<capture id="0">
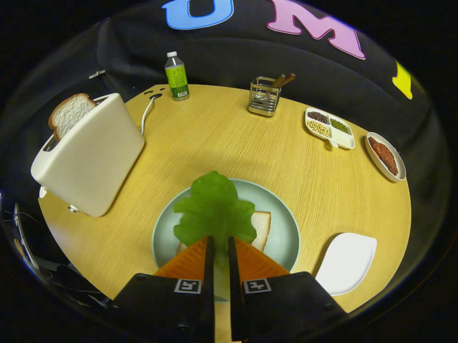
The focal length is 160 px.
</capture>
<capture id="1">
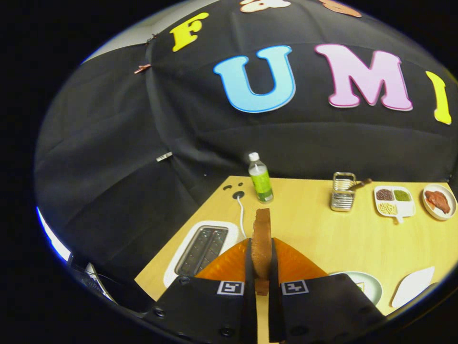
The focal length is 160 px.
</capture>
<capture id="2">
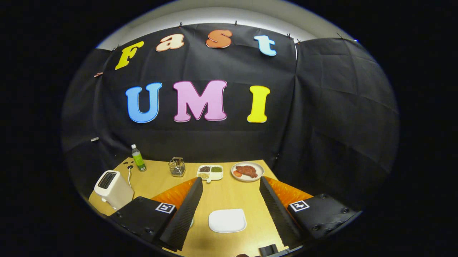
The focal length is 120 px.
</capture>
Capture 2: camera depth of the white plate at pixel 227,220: 32.4 cm
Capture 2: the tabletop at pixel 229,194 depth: 50.1 cm
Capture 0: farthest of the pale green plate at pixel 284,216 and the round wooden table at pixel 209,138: the round wooden table
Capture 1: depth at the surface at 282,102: 51.4 cm
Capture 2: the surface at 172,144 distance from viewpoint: 77.7 cm
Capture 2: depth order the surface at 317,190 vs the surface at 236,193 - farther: the surface at 317,190
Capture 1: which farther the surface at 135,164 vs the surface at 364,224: the surface at 135,164
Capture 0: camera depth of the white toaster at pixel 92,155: 16.6 cm
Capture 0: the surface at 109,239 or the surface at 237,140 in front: the surface at 109,239
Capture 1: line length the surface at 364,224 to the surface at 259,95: 63.8 cm
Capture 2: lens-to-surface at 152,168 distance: 65.0 cm
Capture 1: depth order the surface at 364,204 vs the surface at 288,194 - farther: the surface at 288,194
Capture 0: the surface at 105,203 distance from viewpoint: 20.7 cm
